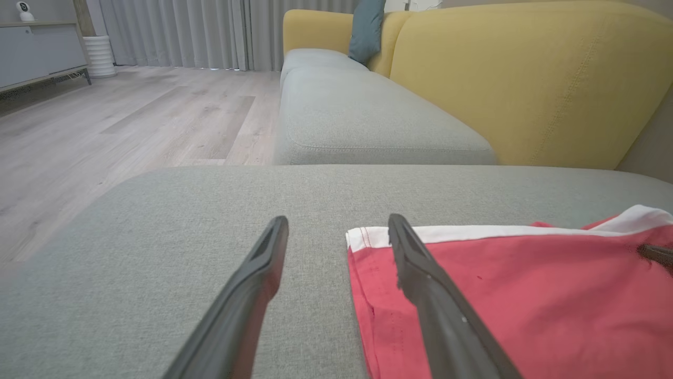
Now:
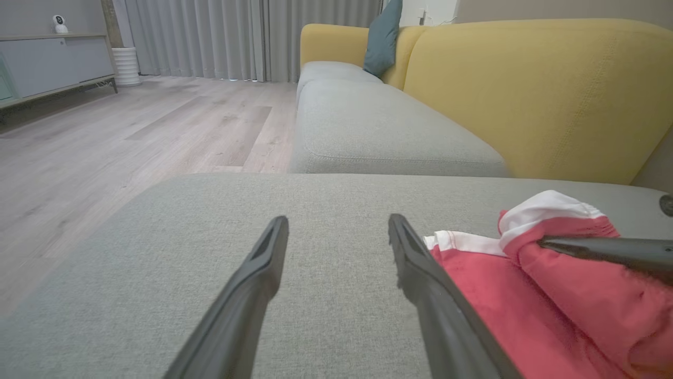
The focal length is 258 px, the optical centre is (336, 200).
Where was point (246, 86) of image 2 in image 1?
[228, 75]
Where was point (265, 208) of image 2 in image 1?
[243, 204]
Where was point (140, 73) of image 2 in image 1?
[115, 64]
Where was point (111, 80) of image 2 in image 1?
[84, 71]
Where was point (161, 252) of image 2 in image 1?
[126, 257]
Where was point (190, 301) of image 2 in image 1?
[157, 312]
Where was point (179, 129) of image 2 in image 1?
[157, 121]
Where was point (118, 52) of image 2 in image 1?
[90, 41]
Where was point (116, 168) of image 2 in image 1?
[91, 164]
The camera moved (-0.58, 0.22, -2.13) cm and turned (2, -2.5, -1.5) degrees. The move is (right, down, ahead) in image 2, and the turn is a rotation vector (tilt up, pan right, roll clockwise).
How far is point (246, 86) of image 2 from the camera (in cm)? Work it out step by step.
Match in image 1: (228, 75)
Lens distortion: small
With the camera's turn undone = (228, 75) rotated by (-2, 2.5, 1.5) degrees = (246, 85)
Disparity in y = 85 − 86 = -1 px, too small to triangulate
Depth by eye ≈ 298.3 cm
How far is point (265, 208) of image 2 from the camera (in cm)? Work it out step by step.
Match in image 1: (243, 204)
Lens distortion: small
With the camera's turn undone = (243, 204) rotated by (-2, 2.5, 1.5) degrees = (255, 211)
Disparity in x = 255 − 265 = -10 px
Pixels from centre = 255 − 336 = -81 px
Depth = (focal length × move right − pixels from centre × move ahead) / disparity = (258 × (-0.58) − (-81) × (-2.13)) / (-10) = (-149.64 − 172.53) / (-10) = -322.17 / (-10) = 32.2 cm
